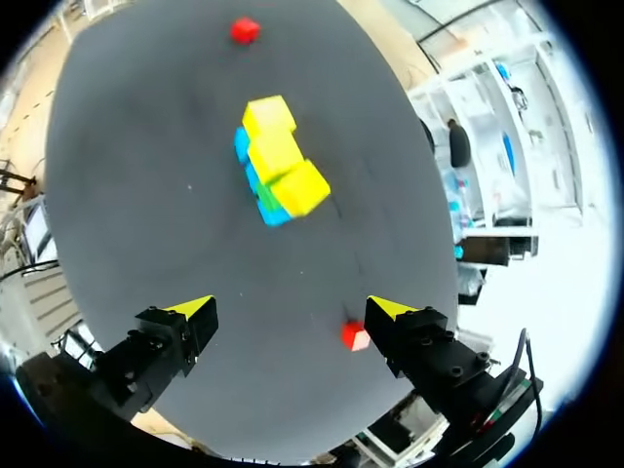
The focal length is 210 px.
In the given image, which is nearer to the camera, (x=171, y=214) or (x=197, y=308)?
(x=197, y=308)

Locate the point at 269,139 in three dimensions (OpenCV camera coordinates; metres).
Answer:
(-0.021, -0.064, 0.140)

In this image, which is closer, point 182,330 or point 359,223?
point 182,330

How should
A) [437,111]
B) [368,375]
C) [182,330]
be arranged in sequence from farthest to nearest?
[437,111], [368,375], [182,330]

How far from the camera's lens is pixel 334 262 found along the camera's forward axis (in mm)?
262

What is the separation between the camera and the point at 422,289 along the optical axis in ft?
1.126

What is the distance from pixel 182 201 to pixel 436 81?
160.4cm

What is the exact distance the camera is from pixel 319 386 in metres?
0.256

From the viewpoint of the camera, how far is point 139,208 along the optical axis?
0.574 feet

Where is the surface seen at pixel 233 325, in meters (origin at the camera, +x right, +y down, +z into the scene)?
(-0.075, 0.114, 0.212)

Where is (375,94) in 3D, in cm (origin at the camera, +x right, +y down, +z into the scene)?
(14.4, -24.6, 30.3)

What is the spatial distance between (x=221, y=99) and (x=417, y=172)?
0.351 meters

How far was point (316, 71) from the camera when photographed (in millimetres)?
258

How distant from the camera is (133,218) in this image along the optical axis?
0.563ft

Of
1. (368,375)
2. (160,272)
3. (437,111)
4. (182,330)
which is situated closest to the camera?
(182,330)

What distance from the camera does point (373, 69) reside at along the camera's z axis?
1.011 feet

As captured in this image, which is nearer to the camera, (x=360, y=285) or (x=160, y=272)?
(x=160, y=272)

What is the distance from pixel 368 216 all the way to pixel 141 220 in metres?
0.290

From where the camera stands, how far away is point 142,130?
0.172 metres

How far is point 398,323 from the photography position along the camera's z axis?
0.069 m

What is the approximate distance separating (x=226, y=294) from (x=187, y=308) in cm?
13.9

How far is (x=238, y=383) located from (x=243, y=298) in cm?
13.1

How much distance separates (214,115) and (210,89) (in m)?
0.044
